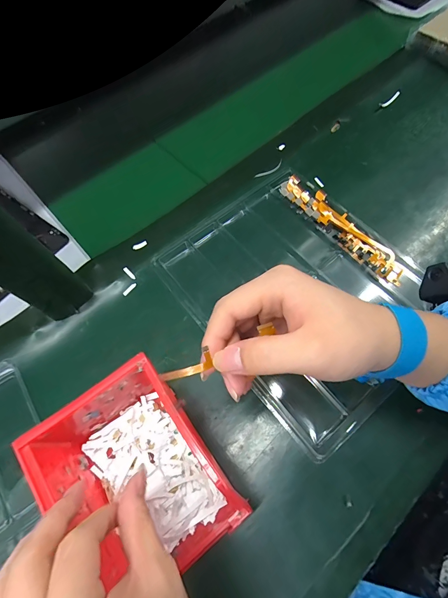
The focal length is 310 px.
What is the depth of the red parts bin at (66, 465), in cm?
24.2
